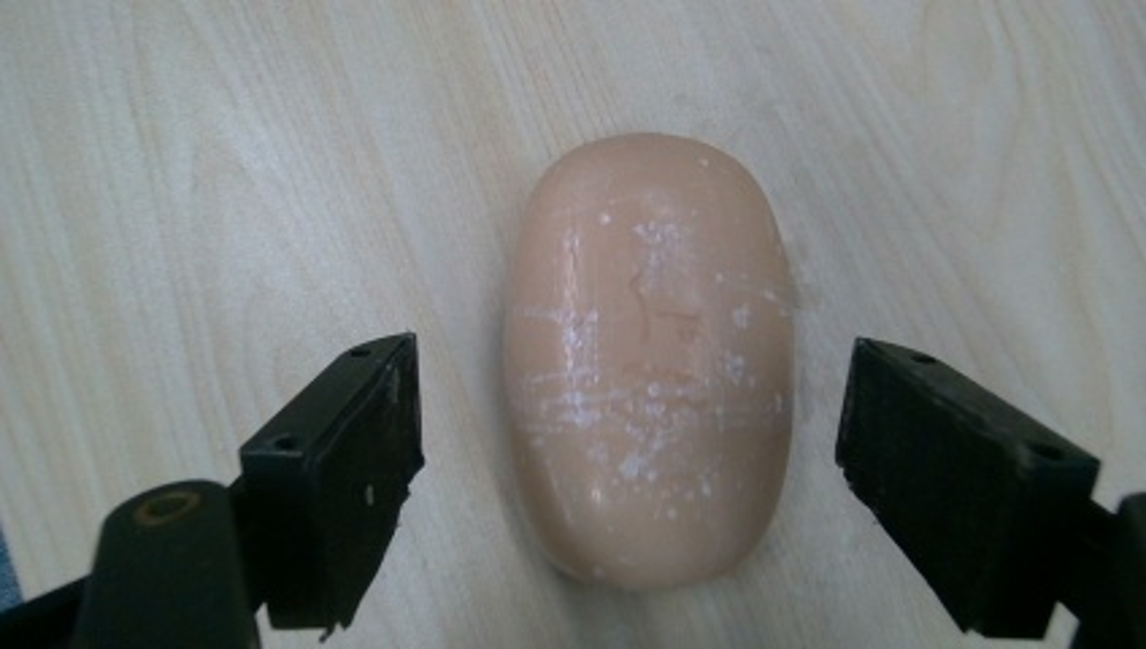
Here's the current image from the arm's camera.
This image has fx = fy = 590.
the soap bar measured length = 9.0 centimetres.
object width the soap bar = 5.6 centimetres.
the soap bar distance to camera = 10.9 centimetres.
